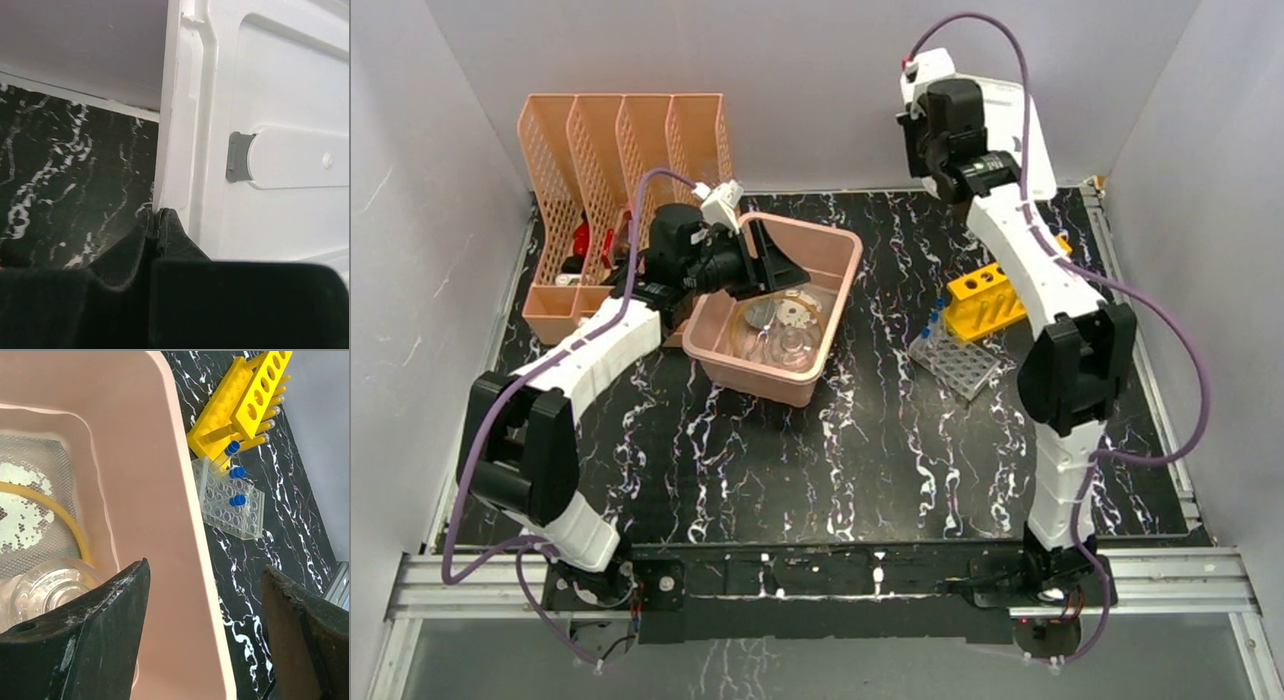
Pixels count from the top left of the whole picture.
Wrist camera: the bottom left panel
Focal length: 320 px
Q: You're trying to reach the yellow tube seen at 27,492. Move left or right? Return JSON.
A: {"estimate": "left"}
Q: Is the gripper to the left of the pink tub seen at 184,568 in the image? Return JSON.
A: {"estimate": false}
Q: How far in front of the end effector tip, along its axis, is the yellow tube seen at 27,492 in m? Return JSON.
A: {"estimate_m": 0.107}
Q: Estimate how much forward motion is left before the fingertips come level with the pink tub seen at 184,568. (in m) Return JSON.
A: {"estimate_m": 0.046}
